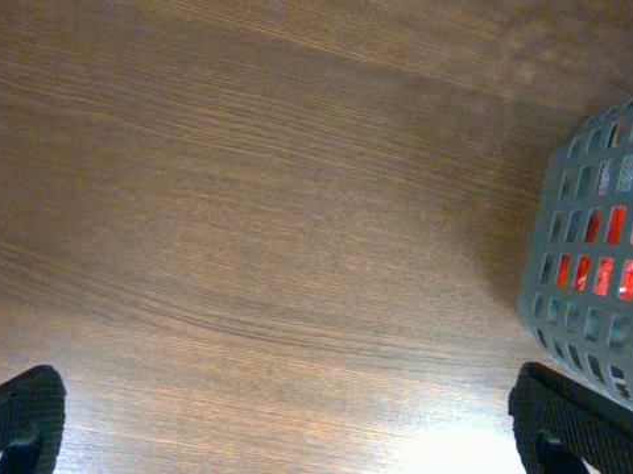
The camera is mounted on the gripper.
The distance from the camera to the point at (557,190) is 39 cm.
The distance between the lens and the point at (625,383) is 27 cm.
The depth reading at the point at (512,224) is 42 cm.
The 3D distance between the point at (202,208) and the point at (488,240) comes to 27 cm.
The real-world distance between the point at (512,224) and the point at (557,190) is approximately 5 cm.
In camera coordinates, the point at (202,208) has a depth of 38 cm.
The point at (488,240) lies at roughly 41 cm from the camera.
